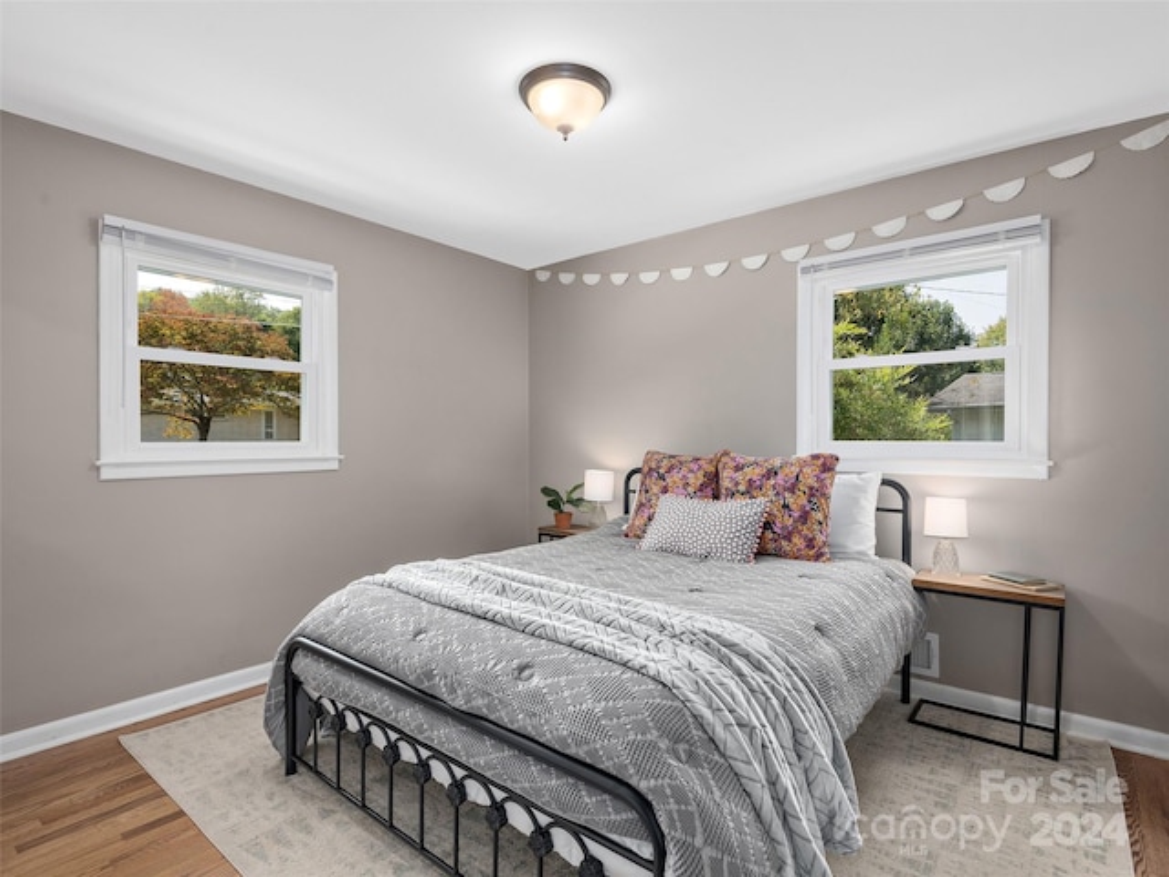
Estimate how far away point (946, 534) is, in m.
2.83
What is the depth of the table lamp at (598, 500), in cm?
408.2
